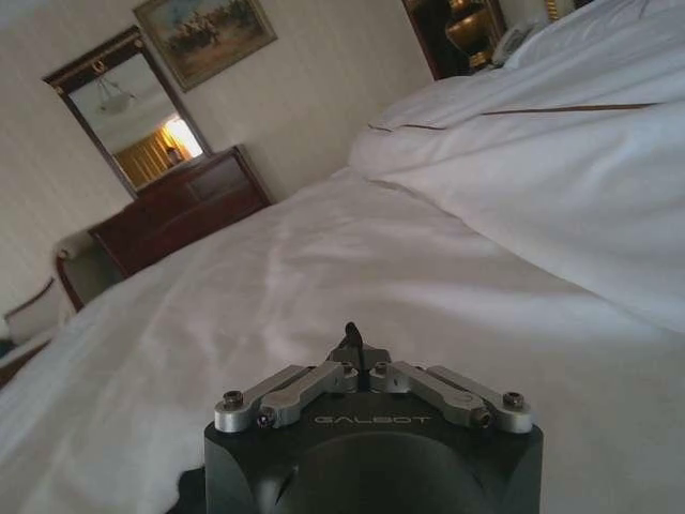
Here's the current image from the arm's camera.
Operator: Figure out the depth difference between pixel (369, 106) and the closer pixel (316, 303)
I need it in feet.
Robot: Roughly 9.2 feet
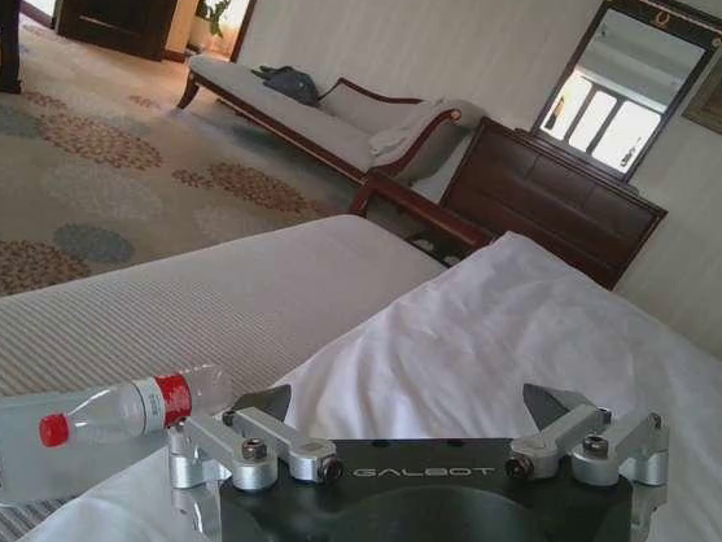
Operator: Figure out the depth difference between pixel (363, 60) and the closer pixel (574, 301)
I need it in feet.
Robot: Roughly 8.2 feet
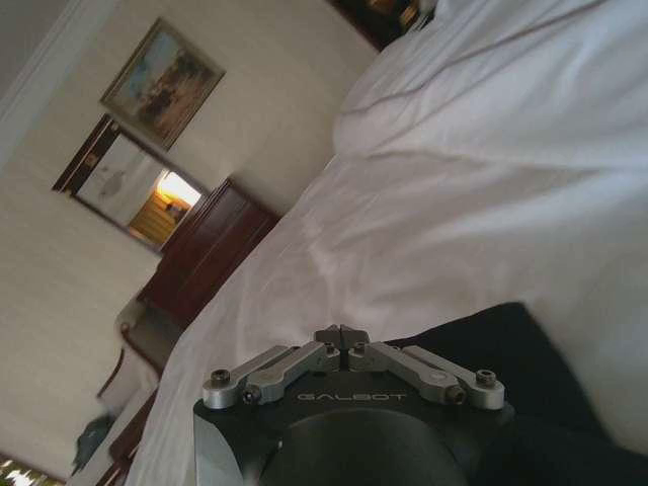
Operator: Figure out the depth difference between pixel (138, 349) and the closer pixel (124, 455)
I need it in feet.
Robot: Roughly 3.9 feet
